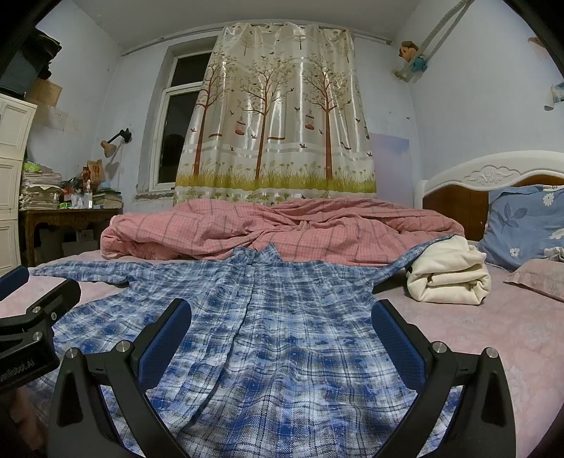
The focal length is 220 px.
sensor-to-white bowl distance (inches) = white bowl not visible
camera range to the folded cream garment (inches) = 14.3
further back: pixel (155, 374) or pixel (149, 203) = pixel (149, 203)
